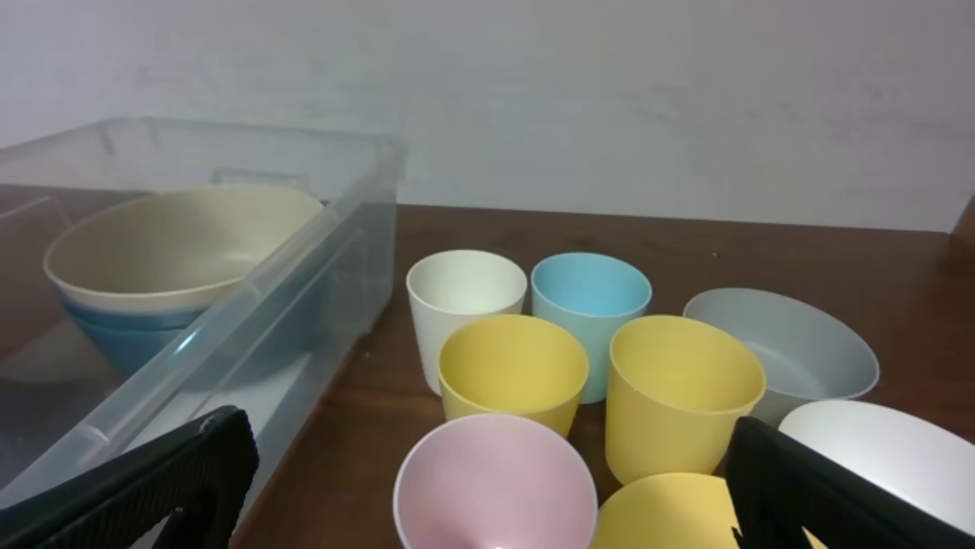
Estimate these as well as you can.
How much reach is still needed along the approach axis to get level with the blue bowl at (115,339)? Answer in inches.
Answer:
6.3 in
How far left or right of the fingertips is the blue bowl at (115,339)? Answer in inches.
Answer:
left 8.1 in
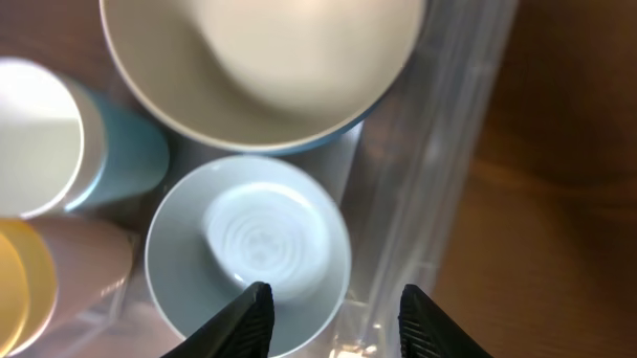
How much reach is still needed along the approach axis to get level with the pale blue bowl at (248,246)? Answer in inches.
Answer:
5.3 in
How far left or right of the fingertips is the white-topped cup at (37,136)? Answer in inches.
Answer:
left 6.0 in
